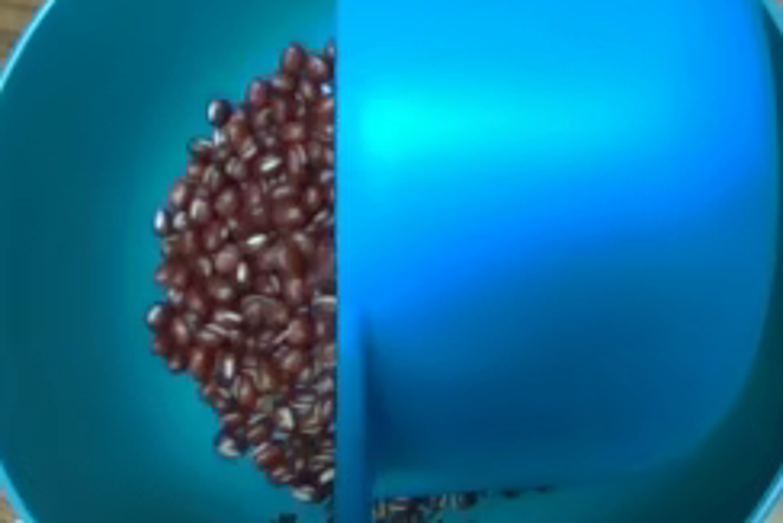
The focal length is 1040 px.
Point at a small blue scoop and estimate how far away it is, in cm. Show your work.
Pixel: (559, 104)
Endpoints: (338, 168), (774, 168)
Apparent size = 774 − 338 = 436 px
Actual size ≈ 4.6 cm
Distance = focal length × actual size / apparent size = 1040 × 4.6 / 436 = 11.0 cm
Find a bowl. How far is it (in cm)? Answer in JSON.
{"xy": [174, 11], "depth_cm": 23.6}
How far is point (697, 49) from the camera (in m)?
0.107
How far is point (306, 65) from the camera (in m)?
0.258
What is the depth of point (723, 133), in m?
0.106
